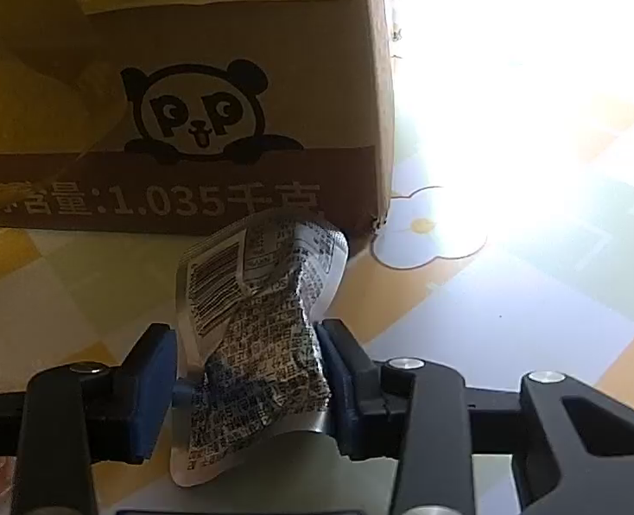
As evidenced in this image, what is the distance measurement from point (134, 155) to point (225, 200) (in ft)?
0.110

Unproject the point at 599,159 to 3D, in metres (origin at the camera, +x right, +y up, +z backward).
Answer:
(0.108, 0.034, -0.226)

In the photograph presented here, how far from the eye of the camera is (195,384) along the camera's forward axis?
0.415 feet

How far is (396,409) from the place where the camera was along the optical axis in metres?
0.093

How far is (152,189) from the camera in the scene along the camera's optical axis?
0.685 ft

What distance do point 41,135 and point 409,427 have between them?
0.553 ft

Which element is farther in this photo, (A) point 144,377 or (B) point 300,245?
(B) point 300,245

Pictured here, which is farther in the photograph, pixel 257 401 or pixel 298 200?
pixel 298 200

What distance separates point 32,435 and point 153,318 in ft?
0.413

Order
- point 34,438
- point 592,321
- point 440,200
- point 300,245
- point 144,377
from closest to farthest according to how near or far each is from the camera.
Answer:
point 34,438, point 144,377, point 300,245, point 592,321, point 440,200

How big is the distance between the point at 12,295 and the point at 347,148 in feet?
0.423

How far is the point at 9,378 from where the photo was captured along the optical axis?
18.6 centimetres

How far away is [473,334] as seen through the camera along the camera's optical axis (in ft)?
0.579

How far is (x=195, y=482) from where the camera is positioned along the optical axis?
0.405 ft

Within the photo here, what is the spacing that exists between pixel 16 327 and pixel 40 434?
14.5 cm

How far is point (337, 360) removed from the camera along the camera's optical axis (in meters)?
0.112

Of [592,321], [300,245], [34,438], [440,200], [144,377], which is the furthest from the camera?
[440,200]

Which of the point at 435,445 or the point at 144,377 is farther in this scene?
the point at 144,377

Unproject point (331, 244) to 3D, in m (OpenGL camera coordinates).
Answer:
(0.003, 0.003, -0.150)

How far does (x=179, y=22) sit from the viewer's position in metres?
0.164

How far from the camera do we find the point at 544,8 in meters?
0.336

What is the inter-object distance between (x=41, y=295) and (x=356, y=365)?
146mm

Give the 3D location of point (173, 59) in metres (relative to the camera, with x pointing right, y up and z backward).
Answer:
(-0.041, 0.056, -0.173)
